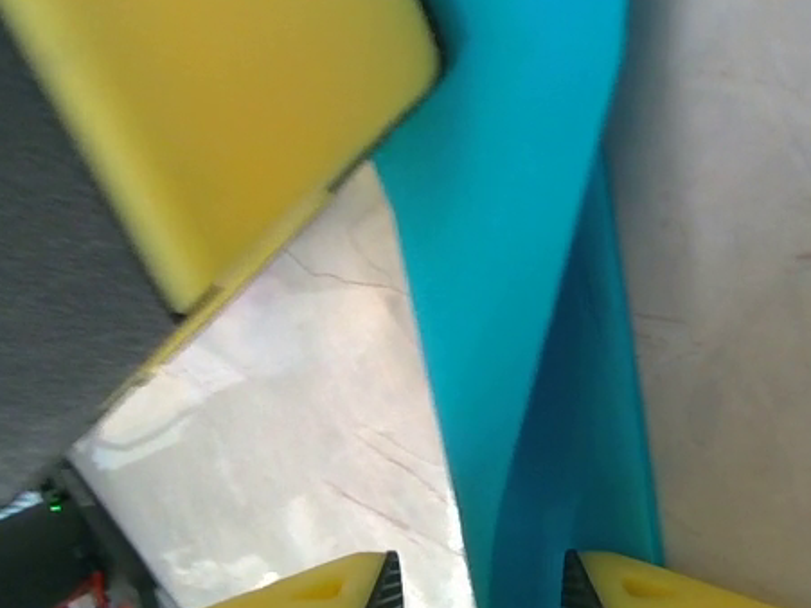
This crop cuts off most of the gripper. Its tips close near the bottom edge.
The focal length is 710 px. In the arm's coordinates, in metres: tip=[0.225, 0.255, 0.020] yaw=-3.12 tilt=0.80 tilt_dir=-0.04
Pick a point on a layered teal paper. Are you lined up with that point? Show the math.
Layered teal paper: pixel (491, 169)
Spot straight below the gripper: (514, 562)
Gap right in the picture ≈ -0.007 m
Gap up in the picture ≈ 0.053 m
Picture right, in the arm's axes = (cos(yaw), sin(yaw)) = (cos(-3.12), sin(-3.12)) = (-1.000, -0.022)
Picture up, in the arm's axes = (-sin(yaw), cos(yaw)) = (0.022, -1.000)
Move = gap right * picture right + gap up * picture up = -0.007 * (-1.000, -0.022) + 0.053 * (0.022, -1.000) = (0.008, -0.053) m
Goal = tip + move = (0.225, 0.255) + (0.008, -0.053) = (0.233, 0.202) m
Distance to move = sqrt(0.008^2 + (-0.053)^2) = 0.054 m
Lined up (within 0.02 m)? 0.054 >= 0.02, so no
